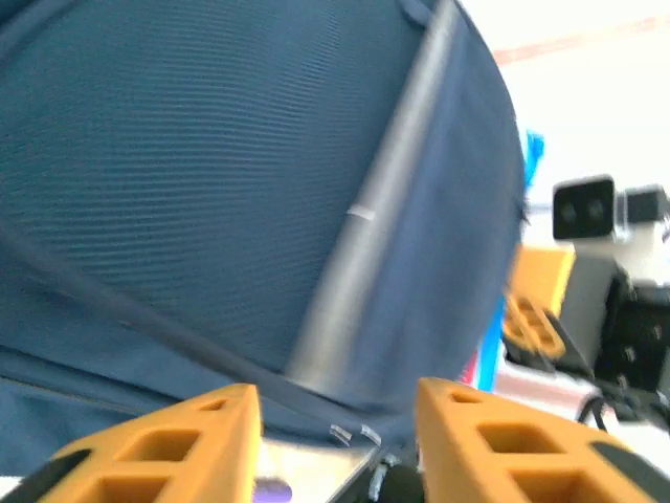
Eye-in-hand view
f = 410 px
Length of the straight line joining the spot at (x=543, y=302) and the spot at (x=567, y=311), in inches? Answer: 0.5 in
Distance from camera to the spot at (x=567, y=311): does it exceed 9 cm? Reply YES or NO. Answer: YES
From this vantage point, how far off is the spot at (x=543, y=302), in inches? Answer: 7.3 in
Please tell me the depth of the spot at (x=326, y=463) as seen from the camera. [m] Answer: 0.415 m
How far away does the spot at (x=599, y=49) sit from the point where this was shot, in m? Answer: 0.538 m
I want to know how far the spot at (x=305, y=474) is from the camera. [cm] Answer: 38.9 cm
